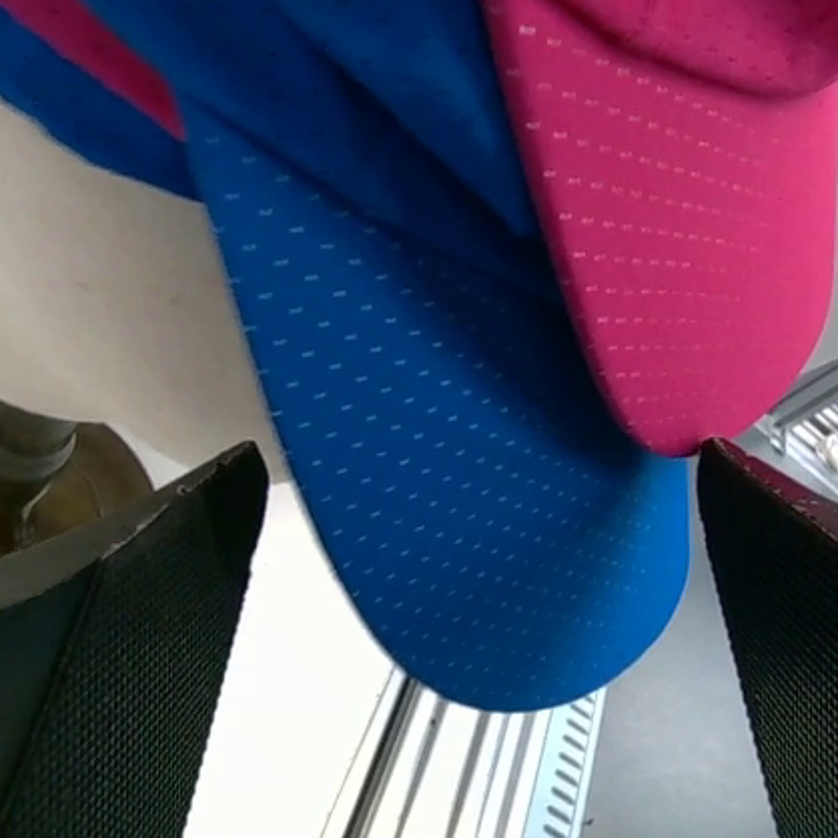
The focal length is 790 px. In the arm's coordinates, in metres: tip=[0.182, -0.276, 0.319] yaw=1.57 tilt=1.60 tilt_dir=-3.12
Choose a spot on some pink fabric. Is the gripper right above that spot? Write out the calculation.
Pink fabric: at (684, 17)
Spot straight below the gripper: (478, 456)
Offset right in the image ≈ -0.022 m (as if seen from straight overhead; perspective puts the point's pixel right of the landing spot)
Offset up in the image ≈ 0.011 m
Image right, in the arm's axes = (cos(yaw), sin(yaw)) = (cos(1.57), sin(1.57)) = (0.001, 1.000)
Image up, in the arm's axes = (-sin(yaw), cos(yaw)) = (-1.000, 0.001)
Move = offset right × image right + offset up × image up = -0.022 × (0.001, 1.000) + 0.011 × (-1.000, 0.001) = (-0.011, -0.022) m
Target = tip + move = (0.182, -0.276) + (-0.011, -0.022) = (0.171, -0.298) m
Distance to move = √((-0.011)² + (-0.022)²) = 0.025 m
Lined up (within 0.02 m)? 0.025 ≥ 0.02, so no
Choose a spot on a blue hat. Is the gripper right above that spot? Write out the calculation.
Blue hat: at (506, 542)
Spot straight below the gripper: (478, 456)
Offset right in the image ≈ 0.003 m
Offset up in the image ≈ -0.019 m
Image right, in the arm's axes = (cos(yaw), sin(yaw)) = (cos(1.57), sin(1.57)) = (0.001, 1.000)
Image up, in the arm's axes = (-sin(yaw), cos(yaw)) = (-1.000, 0.001)
Move = offset right × image right + offset up × image up = 0.003 × (0.001, 1.000) + (-0.019) × (-1.000, 0.001) = (0.019, 0.003) m
Target = tip + move = (0.182, -0.276) + (0.019, 0.003) = (0.201, -0.273) m
Distance to move = √(0.019² + 0.003²) = 0.019 m
Lined up (within 0.02 m)? 0.019 < 0.02, so yes
